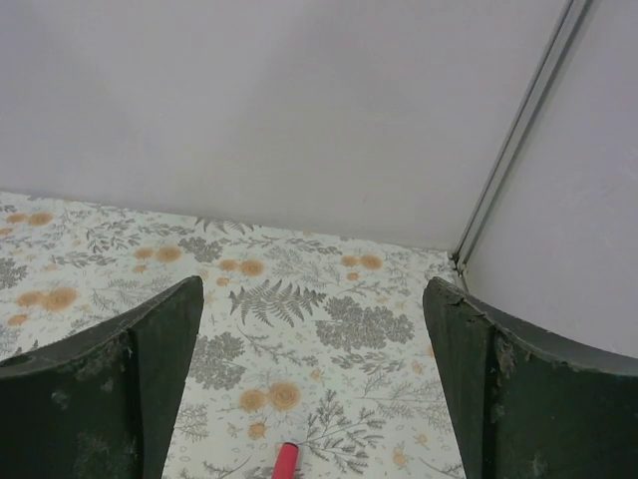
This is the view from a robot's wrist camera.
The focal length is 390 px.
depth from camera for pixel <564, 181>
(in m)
0.512 meters.
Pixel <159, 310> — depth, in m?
0.110 meters.
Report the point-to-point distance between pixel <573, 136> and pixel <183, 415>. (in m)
0.606 meters.
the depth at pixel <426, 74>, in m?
0.589 meters.
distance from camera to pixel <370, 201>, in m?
0.731 meters.
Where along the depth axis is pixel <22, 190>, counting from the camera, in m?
0.762 meters.
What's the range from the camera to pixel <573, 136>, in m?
0.505 meters.
